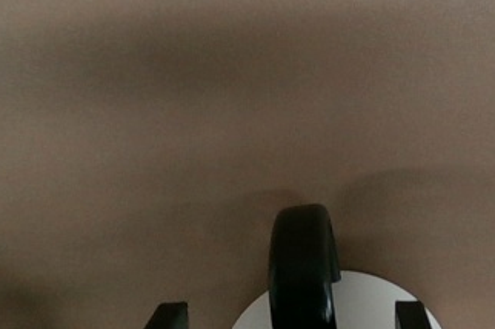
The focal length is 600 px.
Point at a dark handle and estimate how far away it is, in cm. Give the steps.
Pixel: (303, 295)
Endpoints: (269, 301), (333, 298)
Span in the image = √((333 − 269)² + (301 − 298)²) = 64 px
True span ≈ 1.6 cm
Distance = focal length × true span ÷ span in the image = 600 × 1.6 ÷ 64 = 15.0 cm
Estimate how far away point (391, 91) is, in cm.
20.9
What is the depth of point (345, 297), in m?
0.196
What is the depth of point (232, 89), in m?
0.210
